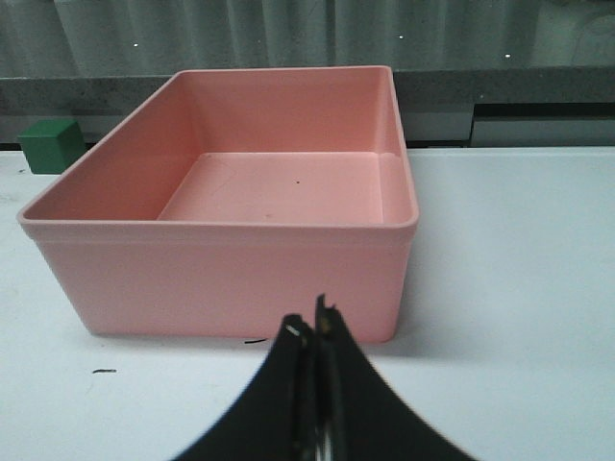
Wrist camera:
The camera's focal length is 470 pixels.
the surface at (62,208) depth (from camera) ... 32 centimetres
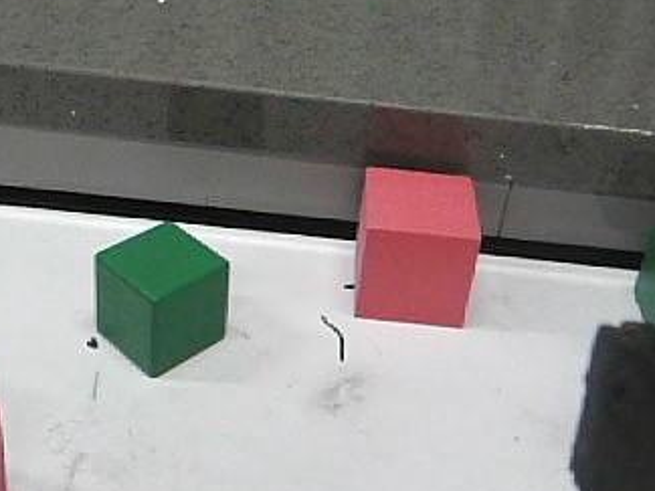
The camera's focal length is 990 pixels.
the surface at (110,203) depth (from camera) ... 60 centimetres
